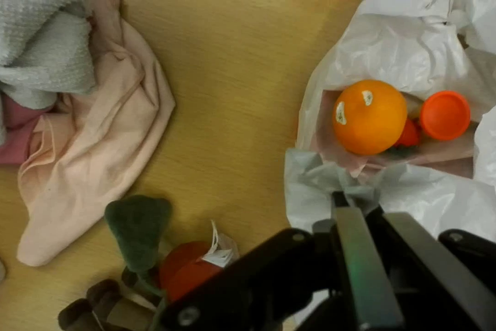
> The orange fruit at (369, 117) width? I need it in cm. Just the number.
7.0
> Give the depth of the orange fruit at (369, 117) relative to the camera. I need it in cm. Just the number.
31.8
